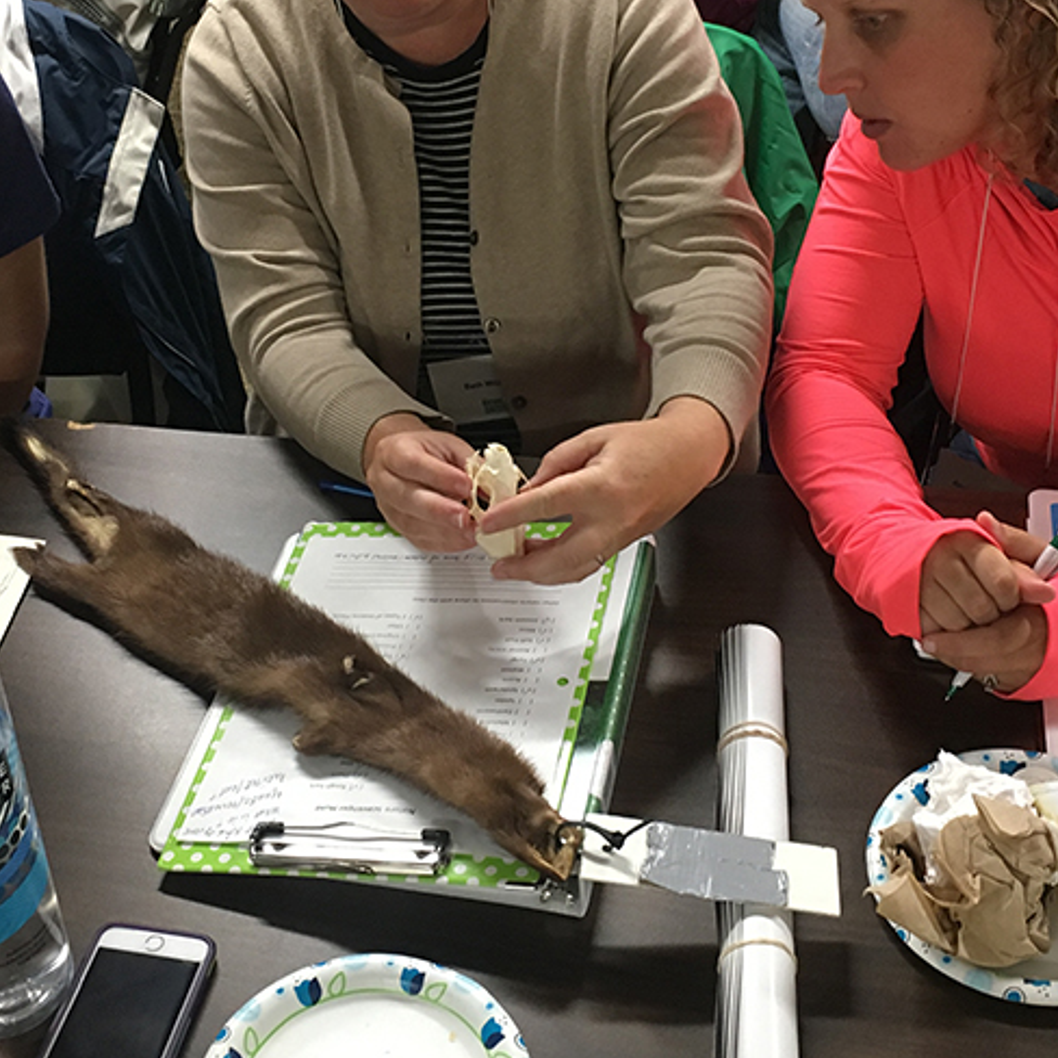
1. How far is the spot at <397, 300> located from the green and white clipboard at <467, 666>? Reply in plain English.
About 0.43 metres, straight-line.
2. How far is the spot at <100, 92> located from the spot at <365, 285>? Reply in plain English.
About 0.32 metres, straight-line.
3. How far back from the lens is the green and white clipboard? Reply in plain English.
That's 1.25 metres.
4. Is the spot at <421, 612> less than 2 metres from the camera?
Yes
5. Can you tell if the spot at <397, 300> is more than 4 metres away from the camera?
No
